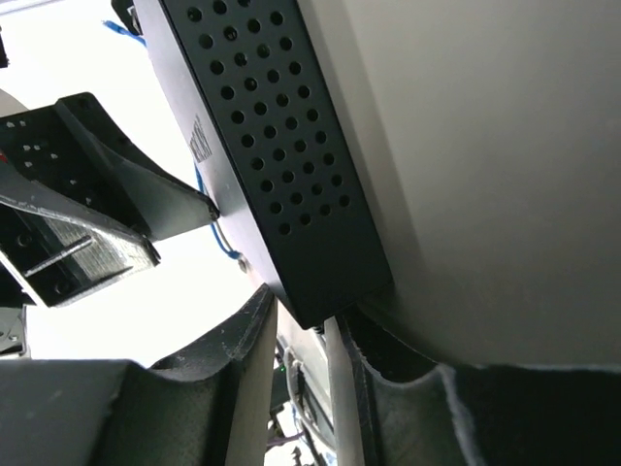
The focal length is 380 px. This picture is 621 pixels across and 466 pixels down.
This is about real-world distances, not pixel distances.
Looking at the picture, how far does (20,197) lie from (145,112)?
0.702 m

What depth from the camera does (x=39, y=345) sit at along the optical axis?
827 millimetres

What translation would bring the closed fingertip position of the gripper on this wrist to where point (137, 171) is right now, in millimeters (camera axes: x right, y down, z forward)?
(-94, -56, 62)

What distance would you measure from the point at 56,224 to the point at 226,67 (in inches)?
5.45

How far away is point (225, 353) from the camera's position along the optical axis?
0.078m

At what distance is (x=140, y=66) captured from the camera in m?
0.772

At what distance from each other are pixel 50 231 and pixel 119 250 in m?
0.045

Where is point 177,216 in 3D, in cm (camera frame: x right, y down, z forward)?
(-7.7, -1.1, 21.6)

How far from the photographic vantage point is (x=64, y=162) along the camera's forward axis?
0.724 ft

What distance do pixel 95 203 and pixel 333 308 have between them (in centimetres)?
18.8

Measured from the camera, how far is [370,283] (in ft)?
0.341

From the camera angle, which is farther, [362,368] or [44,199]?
[44,199]

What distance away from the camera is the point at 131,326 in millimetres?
896

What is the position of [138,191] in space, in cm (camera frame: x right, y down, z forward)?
(-10.2, -2.5, 22.1)

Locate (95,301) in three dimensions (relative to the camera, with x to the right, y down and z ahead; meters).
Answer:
(-0.492, 0.151, 0.852)

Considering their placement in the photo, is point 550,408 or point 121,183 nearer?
point 550,408

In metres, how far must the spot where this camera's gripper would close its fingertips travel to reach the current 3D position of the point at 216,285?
0.840

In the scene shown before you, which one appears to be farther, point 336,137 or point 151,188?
point 151,188

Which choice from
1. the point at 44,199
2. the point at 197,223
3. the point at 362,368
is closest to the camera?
the point at 362,368

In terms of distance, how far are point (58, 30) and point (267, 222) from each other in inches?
33.71

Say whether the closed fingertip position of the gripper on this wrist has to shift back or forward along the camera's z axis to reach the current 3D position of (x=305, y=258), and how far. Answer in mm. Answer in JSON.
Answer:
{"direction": "back", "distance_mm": 44}

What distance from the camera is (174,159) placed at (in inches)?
33.10

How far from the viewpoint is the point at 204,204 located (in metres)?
0.201

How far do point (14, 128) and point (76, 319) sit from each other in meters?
0.780

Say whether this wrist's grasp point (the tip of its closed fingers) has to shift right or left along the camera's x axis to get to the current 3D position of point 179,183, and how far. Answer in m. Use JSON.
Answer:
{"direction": "left", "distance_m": 0.068}

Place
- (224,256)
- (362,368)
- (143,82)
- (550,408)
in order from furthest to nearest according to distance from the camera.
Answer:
(224,256), (143,82), (362,368), (550,408)

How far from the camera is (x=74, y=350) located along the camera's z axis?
0.857 meters
